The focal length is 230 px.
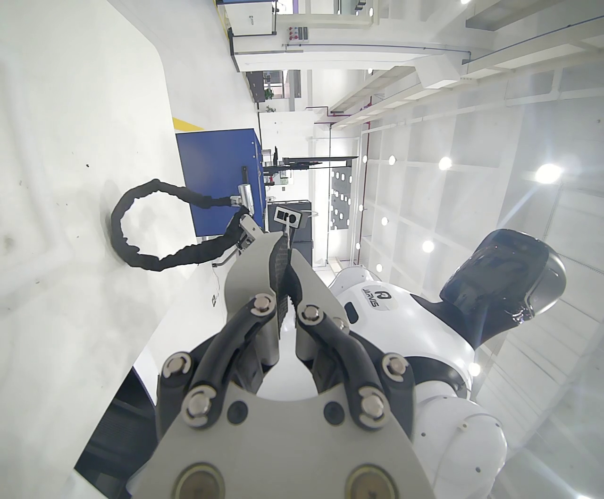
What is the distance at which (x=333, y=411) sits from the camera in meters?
0.06

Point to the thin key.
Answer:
(289, 225)

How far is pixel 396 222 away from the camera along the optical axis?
19.055ft

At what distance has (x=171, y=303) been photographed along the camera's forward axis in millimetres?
537

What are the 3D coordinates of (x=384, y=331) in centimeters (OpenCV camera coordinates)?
(17.8, 14.6, 41.7)

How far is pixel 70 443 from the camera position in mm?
230

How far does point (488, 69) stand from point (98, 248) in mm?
5657

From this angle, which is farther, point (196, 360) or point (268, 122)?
point (268, 122)

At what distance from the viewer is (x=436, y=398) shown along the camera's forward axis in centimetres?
34.0

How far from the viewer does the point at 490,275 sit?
0.46 m

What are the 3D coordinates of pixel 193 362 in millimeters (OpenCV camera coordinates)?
(-32, 37, 75)

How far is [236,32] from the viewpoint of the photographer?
154.10 inches

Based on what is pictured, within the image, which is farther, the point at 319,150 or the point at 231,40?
the point at 319,150

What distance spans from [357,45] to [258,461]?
17.970 feet

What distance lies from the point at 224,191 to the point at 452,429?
3.021 ft

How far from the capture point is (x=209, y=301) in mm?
2682

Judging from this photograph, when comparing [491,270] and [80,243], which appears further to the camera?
[491,270]

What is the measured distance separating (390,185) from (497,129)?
2.58 m
